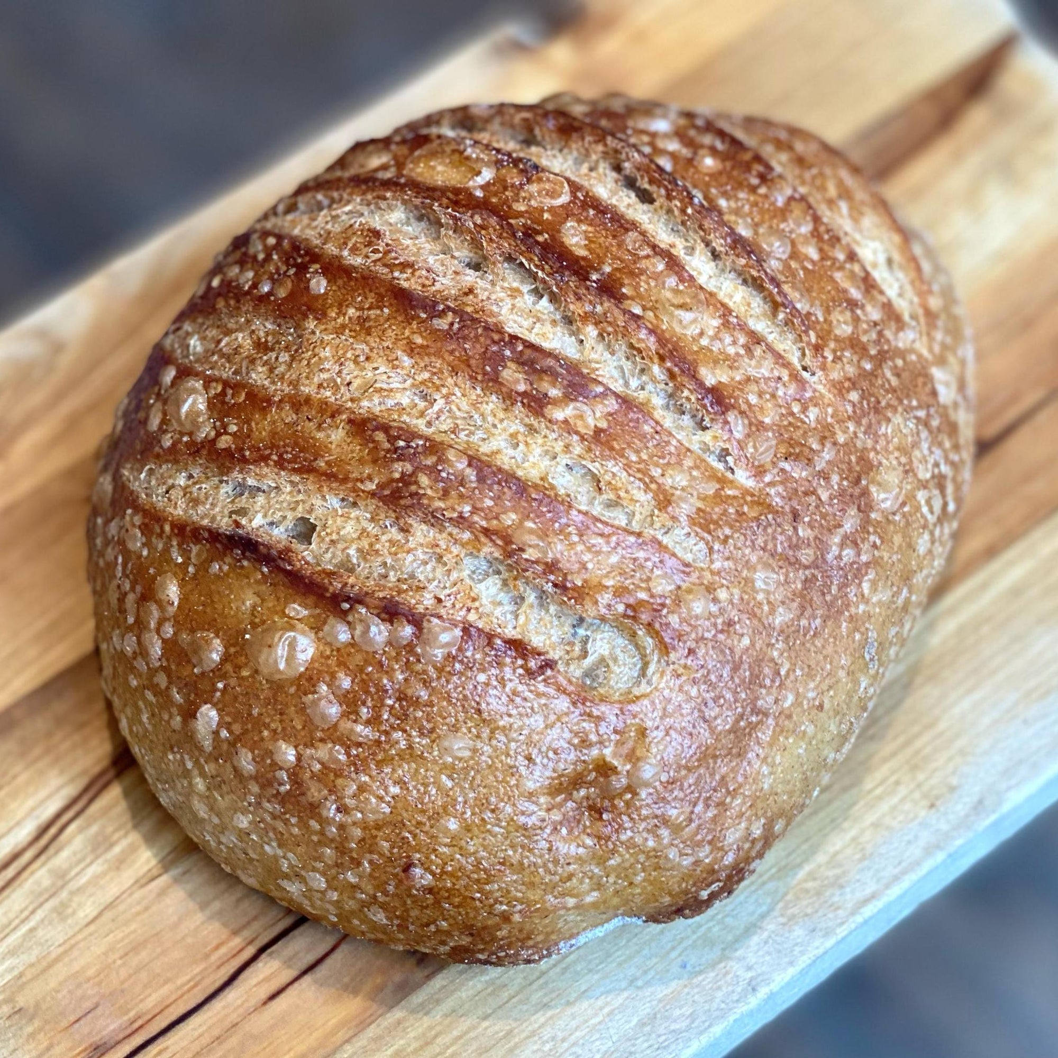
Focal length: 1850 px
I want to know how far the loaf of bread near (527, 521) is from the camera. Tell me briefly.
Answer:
40.2 centimetres.
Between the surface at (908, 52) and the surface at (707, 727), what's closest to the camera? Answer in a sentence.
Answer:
The surface at (707, 727) is in front.
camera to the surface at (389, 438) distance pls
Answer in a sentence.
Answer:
It's roughly 40.7 centimetres from the lens.
